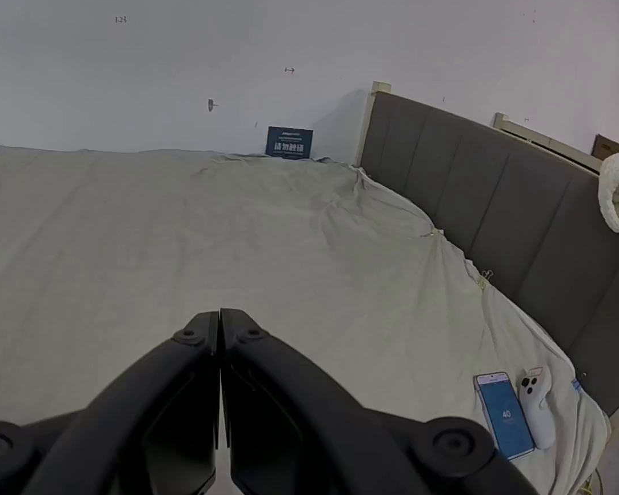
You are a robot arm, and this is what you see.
- Please determine how far apart the spot at (99, 292) and the spot at (75, 104) are. Give it in centimeters.
- About 83 cm
- I want to know how far the spot at (99, 292) is from the camera. Give it in centimeters.
- About 42 cm
- What is the direct line distance between the spot at (342, 344) and the spot at (448, 374)? Give it in centimeters.
- About 17 cm
- hey which is further back, the spot at (77, 202) or the spot at (119, 283)
- The spot at (77, 202)
- Say the depth of the spot at (75, 104). Give it in centimeters.
- About 82 cm
